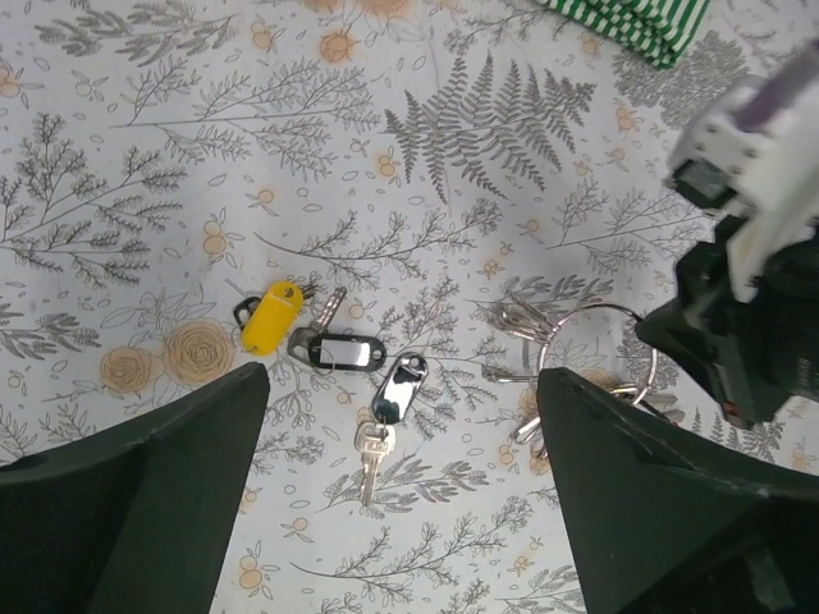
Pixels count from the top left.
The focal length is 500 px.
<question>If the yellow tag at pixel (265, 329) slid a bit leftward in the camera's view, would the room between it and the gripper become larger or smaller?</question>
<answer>larger</answer>
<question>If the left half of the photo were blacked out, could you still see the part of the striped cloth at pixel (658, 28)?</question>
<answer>yes</answer>
